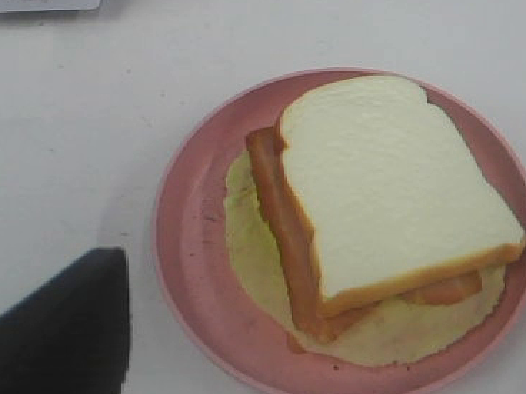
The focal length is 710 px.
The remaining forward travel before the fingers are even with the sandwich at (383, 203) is 0.224 metres.
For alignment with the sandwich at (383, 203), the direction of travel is right.
